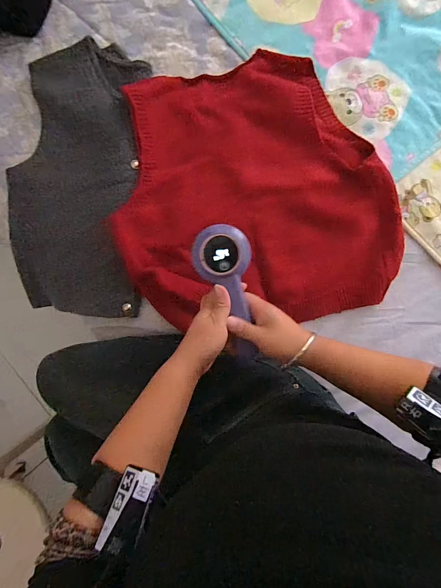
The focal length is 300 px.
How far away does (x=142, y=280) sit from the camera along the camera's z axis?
20.54 inches

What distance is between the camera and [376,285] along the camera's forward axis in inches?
20.75

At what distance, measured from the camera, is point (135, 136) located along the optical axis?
516mm

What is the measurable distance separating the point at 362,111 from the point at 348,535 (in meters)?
0.639

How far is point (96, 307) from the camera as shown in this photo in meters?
0.533

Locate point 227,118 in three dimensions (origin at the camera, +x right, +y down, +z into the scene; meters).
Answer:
(0.013, -0.301, 0.507)

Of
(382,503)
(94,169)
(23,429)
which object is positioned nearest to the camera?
(382,503)

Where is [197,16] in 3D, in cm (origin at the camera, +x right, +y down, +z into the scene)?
(-4.4, -52.4, 56.1)

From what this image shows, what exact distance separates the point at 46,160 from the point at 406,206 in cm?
63.9

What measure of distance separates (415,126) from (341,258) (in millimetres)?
283

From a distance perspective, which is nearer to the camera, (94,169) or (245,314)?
(245,314)

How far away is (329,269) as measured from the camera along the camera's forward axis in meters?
0.539

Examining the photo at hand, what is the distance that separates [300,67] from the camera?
21.00 inches

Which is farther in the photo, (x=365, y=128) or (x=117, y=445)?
(x=365, y=128)

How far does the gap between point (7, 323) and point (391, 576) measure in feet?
4.120

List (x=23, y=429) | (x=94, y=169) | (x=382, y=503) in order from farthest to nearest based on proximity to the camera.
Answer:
(x=23, y=429) → (x=94, y=169) → (x=382, y=503)

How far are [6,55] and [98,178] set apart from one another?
315 mm

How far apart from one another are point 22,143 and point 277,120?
473 millimetres

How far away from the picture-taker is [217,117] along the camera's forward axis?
506 millimetres

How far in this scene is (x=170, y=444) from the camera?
344 millimetres

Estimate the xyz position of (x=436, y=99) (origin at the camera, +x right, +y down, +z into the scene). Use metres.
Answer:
(0.398, -0.357, 0.546)

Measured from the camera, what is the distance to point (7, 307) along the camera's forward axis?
3.684ft

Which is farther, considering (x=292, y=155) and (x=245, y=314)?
(x=292, y=155)
